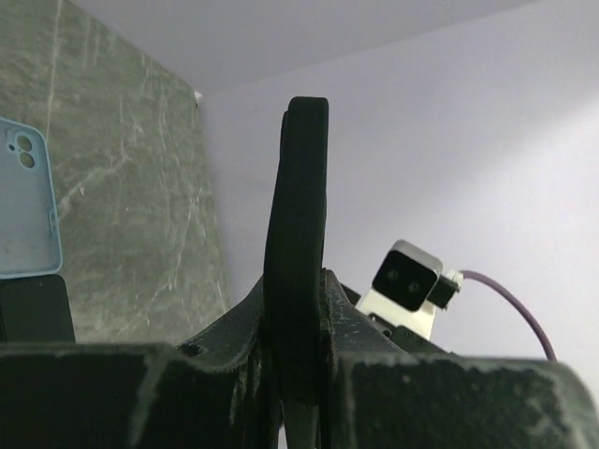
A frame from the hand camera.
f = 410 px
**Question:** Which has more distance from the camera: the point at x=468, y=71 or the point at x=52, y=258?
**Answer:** Of the two, the point at x=52, y=258 and the point at x=468, y=71, the farther is the point at x=468, y=71.

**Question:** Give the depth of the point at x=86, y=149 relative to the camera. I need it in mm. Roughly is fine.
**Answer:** The distance from the camera to the point at x=86, y=149 is 506 millimetres.

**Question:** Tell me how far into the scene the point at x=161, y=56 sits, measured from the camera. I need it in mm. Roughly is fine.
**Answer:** The range from the camera to the point at x=161, y=56 is 711 millimetres.

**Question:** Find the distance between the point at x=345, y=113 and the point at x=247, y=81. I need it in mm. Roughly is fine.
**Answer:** The distance from the point at x=345, y=113 to the point at x=247, y=81 is 222 millimetres.

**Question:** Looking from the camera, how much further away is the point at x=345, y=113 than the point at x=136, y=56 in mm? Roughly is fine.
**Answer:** Subtracting the depth of the point at x=136, y=56 from that of the point at x=345, y=113 gives 157 millimetres.

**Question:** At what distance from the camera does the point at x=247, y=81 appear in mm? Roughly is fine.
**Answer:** The camera sees the point at x=247, y=81 at a depth of 859 millimetres.

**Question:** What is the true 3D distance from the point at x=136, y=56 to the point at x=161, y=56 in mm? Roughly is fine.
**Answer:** Taking depth into account, the point at x=136, y=56 and the point at x=161, y=56 are 64 millimetres apart.

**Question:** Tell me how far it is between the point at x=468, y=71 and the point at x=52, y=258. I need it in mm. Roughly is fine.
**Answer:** Between the point at x=468, y=71 and the point at x=52, y=258, the distance is 738 millimetres.

